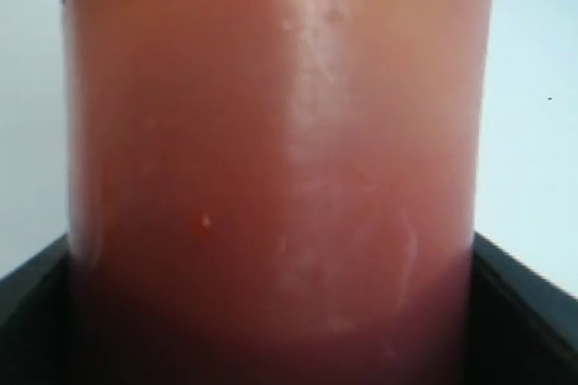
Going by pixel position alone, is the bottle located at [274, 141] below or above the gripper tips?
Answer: In the picture, the bottle located at [274, 141] is above the gripper tips.
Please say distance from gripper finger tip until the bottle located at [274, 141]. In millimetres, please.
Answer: The bottle located at [274, 141] is located 58 millimetres from the end effector's fingertips.
